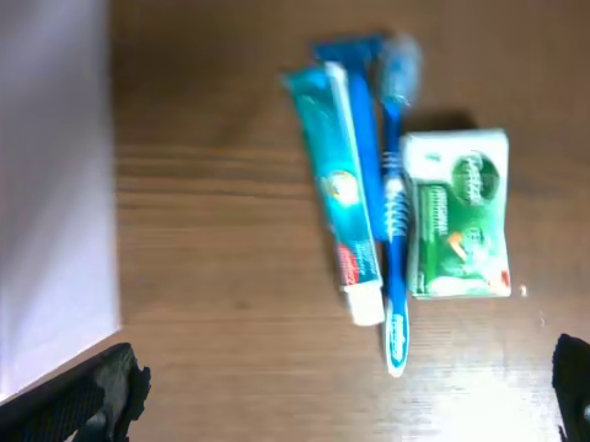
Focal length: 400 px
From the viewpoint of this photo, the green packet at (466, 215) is 0.200 m away.
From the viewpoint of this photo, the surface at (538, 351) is 0.232 m away.
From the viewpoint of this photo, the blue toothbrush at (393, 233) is 0.220 m away.
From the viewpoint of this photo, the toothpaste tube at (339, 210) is 0.216 m away.
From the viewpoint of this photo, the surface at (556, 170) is 0.230 m away.
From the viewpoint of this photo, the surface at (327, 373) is 0.235 m away.
